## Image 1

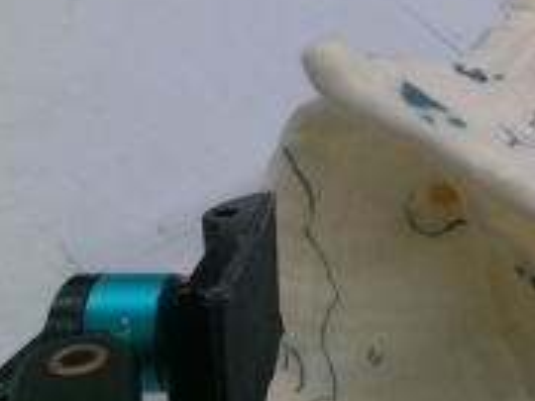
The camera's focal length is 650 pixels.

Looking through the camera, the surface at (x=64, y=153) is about 19.2 cm away.
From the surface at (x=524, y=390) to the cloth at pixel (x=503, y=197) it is 4.3 cm.
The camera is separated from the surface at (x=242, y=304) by 7.9 cm.
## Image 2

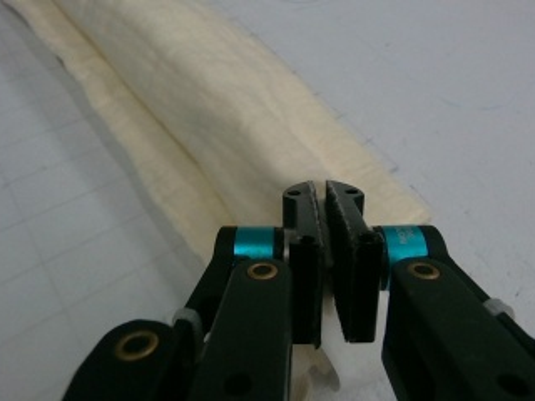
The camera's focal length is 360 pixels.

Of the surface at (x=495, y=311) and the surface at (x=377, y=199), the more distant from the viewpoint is the surface at (x=377, y=199).
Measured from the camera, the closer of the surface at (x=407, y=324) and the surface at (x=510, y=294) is the surface at (x=407, y=324).
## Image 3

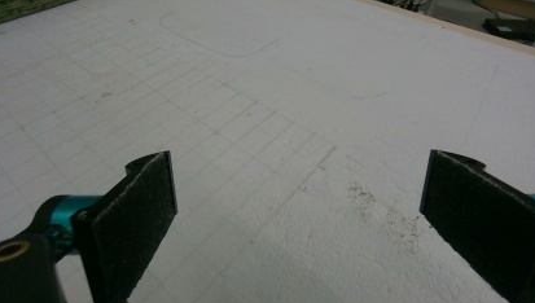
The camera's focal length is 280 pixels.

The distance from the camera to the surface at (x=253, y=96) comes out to 24.7 cm.
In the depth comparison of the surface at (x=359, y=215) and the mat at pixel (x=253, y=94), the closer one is the surface at (x=359, y=215).
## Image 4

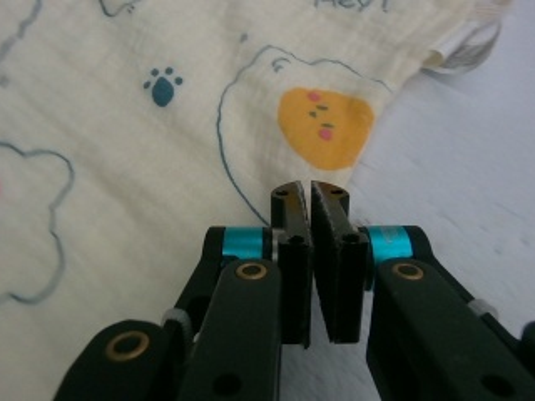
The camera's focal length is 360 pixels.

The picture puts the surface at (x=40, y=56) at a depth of 14.1 cm.
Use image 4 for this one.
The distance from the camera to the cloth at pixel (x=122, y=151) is 12.4 cm.
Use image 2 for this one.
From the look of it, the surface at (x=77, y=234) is 13.4 cm from the camera.
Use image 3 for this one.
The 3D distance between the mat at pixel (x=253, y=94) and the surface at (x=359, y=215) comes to 13.7 cm.
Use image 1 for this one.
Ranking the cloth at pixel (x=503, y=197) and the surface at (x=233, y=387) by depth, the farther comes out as the cloth at pixel (x=503, y=197).
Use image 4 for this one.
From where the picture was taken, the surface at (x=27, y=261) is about 10.7 cm away.
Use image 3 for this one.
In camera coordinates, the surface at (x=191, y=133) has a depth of 21.5 cm.
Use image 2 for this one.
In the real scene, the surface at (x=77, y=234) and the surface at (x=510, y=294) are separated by 16.6 cm, point to point.
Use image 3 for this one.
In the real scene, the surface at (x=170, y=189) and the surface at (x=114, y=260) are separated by 3.5 cm, point to point.
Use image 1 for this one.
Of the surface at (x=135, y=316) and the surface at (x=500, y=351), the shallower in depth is the surface at (x=135, y=316).
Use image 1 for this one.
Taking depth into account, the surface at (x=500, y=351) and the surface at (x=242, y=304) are 7.1 cm apart.
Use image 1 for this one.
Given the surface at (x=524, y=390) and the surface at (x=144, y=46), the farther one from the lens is the surface at (x=144, y=46).
